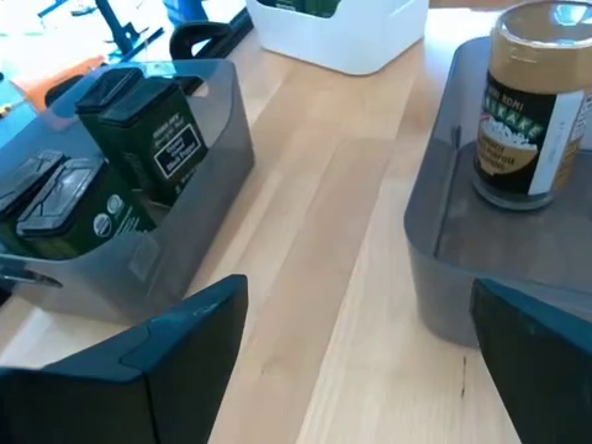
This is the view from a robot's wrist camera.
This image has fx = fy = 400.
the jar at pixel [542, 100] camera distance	19.4 cm
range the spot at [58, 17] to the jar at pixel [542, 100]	402.4 cm
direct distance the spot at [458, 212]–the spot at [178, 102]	21.6 cm
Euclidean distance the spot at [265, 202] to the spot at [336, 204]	5.6 cm
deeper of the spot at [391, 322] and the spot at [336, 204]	the spot at [336, 204]
